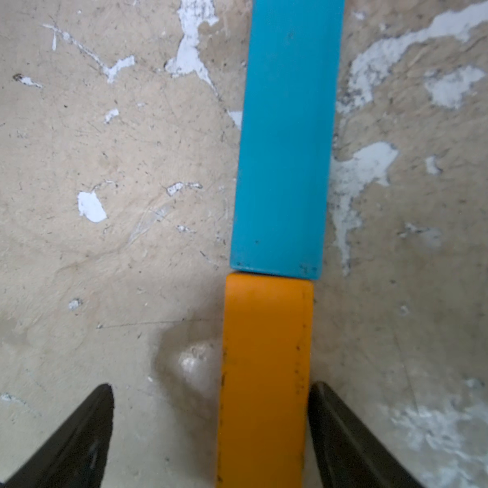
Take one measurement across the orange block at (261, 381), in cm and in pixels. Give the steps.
True size ≈ 2.8 cm
Edges: (221, 380), (308, 384)
Apparent size = √((308 - 221)² + (384 - 380)²) = 87 px
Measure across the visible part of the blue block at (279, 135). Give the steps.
True size ≈ 2.8 cm
Edges: (242, 132), (331, 140)
Apparent size = √((331 - 242)² + (140 - 132)²) = 89 px
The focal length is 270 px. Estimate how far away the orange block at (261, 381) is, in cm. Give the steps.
Distance = focal length · true size / apparent size = 270 · 2.8 / 87 = 8.7 cm
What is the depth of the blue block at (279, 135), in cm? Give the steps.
Distance = focal length · true size / apparent size = 270 · 2.8 / 89 = 8.5 cm
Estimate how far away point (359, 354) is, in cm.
9.5
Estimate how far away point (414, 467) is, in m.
0.089
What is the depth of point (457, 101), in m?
0.088
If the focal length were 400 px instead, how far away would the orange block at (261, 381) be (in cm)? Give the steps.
Distance = focal length · true size / apparent size = 400 · 2.8 / 87 = 12.9 cm
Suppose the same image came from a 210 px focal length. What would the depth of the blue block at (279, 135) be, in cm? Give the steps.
Distance = focal length · true size / apparent size = 210 · 2.8 / 89 = 6.6 cm
